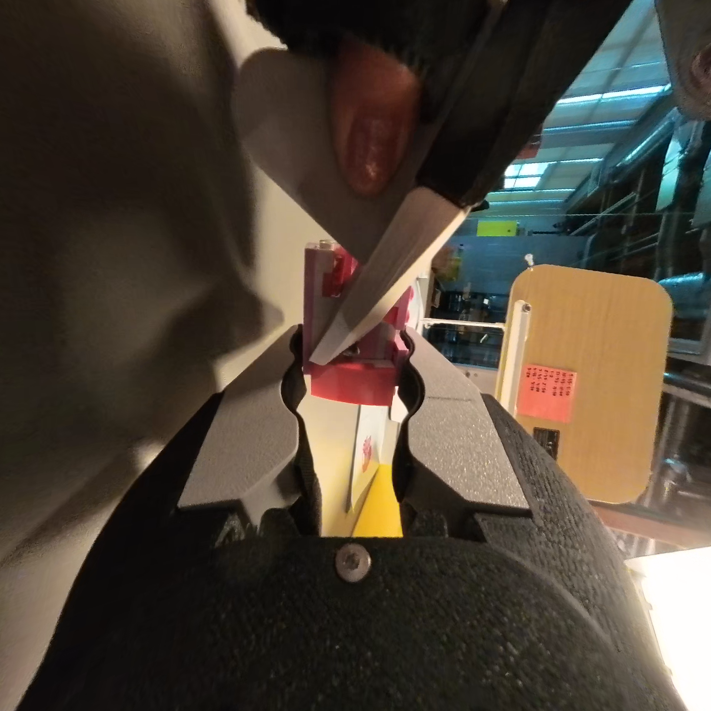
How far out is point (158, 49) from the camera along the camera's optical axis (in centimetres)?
7.9

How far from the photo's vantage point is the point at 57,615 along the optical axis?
75mm

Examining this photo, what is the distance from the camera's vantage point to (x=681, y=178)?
3199 millimetres

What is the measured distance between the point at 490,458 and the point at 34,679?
86 millimetres

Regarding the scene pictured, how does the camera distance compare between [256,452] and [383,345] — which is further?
[383,345]

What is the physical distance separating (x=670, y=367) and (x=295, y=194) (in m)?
3.930

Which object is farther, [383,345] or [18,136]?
[383,345]

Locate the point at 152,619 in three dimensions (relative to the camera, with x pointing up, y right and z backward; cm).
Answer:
(-3.9, -3.0, -4.4)

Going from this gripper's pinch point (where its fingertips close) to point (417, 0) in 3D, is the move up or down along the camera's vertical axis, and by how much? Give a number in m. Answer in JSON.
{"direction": "up", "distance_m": 0.049}

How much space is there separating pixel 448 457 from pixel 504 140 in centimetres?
7.0

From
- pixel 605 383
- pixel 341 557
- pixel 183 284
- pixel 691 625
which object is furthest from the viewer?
pixel 691 625

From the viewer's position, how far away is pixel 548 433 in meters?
0.450

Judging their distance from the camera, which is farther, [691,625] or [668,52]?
[691,625]

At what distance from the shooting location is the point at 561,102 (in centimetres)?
430.0

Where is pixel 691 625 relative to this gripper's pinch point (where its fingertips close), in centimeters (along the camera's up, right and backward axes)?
(-52.5, 63.7, -41.2)

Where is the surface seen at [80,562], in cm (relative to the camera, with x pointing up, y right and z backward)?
(-5.4, -7.2, -7.9)

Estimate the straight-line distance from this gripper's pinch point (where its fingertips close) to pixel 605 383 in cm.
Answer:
48.1

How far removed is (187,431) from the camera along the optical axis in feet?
0.262

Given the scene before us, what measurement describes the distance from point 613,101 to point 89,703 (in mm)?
6623

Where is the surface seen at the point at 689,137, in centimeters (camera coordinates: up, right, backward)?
(229.9, 352.8, -315.2)

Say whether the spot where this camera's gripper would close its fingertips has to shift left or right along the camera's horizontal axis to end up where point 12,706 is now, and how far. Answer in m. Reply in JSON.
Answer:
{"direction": "left", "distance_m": 0.079}

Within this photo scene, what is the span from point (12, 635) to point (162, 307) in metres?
0.083

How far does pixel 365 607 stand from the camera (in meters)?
0.045

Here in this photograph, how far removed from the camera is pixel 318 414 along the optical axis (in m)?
0.204

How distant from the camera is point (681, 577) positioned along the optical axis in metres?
0.604

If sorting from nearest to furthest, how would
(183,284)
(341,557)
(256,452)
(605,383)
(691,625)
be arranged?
(341,557) < (256,452) < (183,284) < (605,383) < (691,625)

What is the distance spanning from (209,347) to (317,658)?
0.094 meters
